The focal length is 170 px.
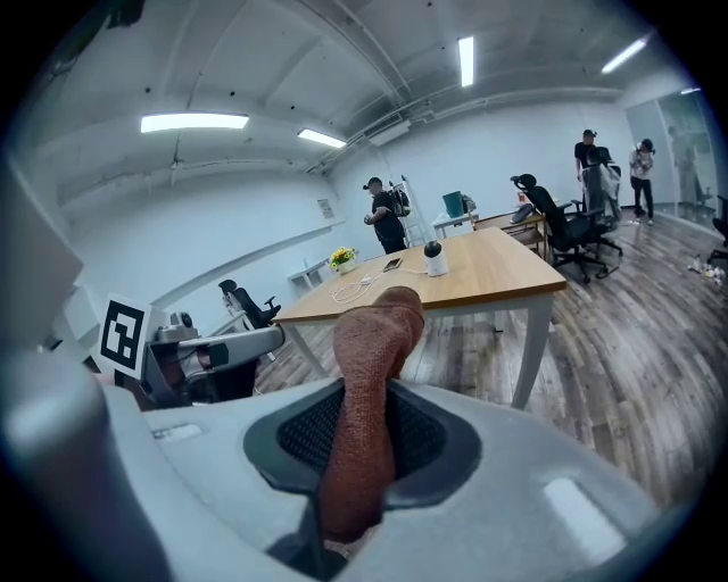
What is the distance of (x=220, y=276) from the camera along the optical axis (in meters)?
2.20

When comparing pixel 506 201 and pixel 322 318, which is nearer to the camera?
pixel 322 318

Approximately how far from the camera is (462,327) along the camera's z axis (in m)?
1.28

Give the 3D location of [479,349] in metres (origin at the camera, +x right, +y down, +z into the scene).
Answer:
(0.776, 0.392, 1.018)

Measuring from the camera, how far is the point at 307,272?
3.19 m

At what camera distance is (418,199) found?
3782 millimetres

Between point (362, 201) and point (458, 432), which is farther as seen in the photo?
point (362, 201)

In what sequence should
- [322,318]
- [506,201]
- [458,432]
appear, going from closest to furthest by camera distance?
[458,432]
[322,318]
[506,201]

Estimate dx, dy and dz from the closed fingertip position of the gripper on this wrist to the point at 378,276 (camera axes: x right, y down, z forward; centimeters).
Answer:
(6.7, -12.7, 71.2)

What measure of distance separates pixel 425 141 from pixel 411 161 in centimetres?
59.7

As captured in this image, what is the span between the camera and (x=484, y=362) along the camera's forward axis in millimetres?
917

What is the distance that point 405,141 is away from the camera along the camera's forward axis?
3.26 meters

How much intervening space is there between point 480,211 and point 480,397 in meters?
3.95

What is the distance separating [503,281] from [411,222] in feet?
13.79

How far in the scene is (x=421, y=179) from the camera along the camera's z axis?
11.565ft

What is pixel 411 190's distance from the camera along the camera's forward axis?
375.3cm

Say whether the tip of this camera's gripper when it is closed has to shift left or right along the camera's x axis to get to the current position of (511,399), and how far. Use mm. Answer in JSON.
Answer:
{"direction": "right", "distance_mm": 751}

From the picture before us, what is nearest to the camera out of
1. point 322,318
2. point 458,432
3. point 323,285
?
point 458,432

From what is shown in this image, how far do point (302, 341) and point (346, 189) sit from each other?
4752 millimetres

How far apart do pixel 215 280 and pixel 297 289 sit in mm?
1511

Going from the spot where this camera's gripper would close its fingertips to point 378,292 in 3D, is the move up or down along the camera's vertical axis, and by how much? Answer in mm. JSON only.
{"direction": "up", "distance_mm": 51}

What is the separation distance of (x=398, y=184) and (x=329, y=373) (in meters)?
4.26

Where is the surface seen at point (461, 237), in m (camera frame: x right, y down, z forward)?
(0.569, -0.330, 0.924)

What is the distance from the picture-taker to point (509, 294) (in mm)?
329

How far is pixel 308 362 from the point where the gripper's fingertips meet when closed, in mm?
1043

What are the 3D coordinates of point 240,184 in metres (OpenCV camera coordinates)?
(-2.323, -2.000, 2.462)

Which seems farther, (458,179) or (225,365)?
(458,179)
